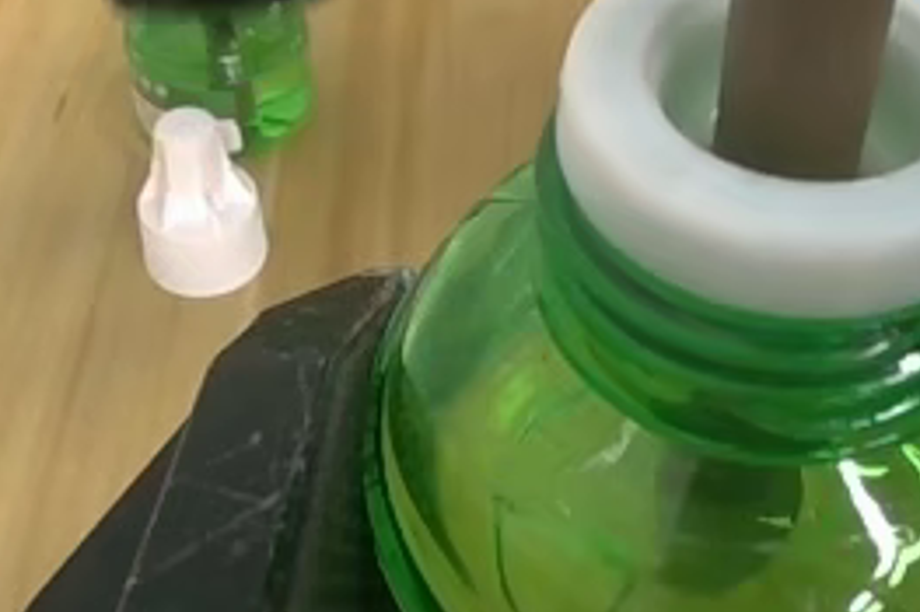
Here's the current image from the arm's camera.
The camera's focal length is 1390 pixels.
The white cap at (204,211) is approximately 2.4cm in width.
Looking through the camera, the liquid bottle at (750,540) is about 6.9cm away.
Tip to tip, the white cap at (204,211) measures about 4.0cm.
